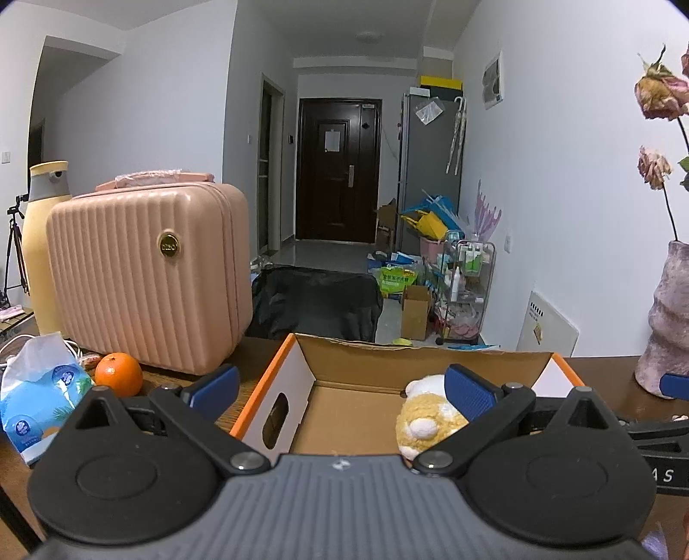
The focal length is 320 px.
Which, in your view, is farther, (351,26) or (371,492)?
(351,26)

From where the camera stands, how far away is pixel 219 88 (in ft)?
7.022

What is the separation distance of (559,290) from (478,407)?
1239 millimetres

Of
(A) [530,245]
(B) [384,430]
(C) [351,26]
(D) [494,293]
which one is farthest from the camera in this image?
(C) [351,26]

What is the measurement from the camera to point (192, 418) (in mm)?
74

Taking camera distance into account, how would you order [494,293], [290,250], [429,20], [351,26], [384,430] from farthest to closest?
[290,250] > [351,26] > [429,20] > [494,293] > [384,430]

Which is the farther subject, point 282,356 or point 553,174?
point 553,174

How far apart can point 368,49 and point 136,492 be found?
452.6 cm

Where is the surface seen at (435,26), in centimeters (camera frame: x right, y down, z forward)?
(88.3, -250.3, 224.2)

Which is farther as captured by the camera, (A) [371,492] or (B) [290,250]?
(B) [290,250]

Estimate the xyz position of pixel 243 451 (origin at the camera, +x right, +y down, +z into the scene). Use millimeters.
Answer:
(-22, 37, 63)

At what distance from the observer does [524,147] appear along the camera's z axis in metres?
1.356

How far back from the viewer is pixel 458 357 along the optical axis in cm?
35.1

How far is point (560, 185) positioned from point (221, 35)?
2729 millimetres

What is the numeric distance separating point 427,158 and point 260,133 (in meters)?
1.819

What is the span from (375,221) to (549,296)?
3.673 metres

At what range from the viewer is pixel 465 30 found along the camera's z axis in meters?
2.098

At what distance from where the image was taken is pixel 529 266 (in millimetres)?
1338

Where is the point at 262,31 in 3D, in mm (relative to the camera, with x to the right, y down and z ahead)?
(-838, -2651, 2476)

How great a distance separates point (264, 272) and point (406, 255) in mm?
1808

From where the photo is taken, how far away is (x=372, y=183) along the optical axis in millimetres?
4460

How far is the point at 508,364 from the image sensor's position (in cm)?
34.7

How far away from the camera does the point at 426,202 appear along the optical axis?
2508 millimetres
